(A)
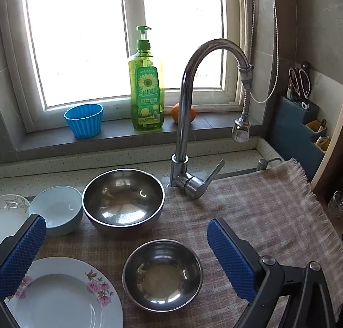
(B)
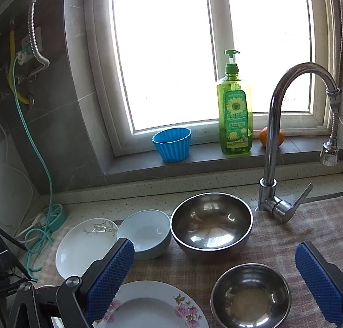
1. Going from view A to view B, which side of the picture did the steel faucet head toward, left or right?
right
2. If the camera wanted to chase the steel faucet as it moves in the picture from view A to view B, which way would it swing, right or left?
right
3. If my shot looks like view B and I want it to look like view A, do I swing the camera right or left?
right
